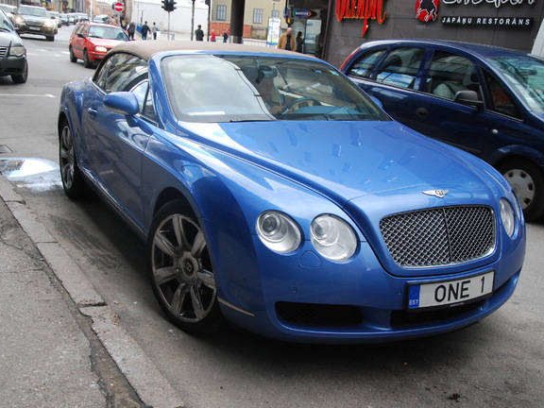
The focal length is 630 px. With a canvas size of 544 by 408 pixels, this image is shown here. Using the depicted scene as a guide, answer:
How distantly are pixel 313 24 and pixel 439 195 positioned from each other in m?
22.1

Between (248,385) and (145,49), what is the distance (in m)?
2.69

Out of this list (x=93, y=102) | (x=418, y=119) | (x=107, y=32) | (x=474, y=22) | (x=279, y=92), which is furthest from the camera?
(x=107, y=32)

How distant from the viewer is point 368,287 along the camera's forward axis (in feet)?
9.01

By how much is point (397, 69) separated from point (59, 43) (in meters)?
32.2

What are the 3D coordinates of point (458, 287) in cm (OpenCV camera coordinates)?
(87, 39, 292)

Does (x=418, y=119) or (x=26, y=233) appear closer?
(x=26, y=233)

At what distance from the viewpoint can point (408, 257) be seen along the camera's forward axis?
2832mm

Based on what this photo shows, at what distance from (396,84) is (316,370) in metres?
5.32

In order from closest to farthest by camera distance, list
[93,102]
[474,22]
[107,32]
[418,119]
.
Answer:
[93,102], [418,119], [474,22], [107,32]

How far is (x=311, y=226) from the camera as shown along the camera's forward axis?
2.76 metres

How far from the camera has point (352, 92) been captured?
467 cm

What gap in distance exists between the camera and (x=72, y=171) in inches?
222

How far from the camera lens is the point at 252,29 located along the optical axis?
78.7 metres

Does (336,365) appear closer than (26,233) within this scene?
Yes

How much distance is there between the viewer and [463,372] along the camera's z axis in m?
3.13

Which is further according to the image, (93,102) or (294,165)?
(93,102)

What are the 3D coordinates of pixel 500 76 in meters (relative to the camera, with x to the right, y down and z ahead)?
(2.40, -1.34, 6.62)

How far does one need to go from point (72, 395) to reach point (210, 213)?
0.99 meters

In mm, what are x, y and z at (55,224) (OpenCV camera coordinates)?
(-1731, 162, 5065)

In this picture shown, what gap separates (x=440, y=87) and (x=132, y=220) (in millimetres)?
4494

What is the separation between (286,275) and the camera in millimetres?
2718

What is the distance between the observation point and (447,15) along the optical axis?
59.1ft
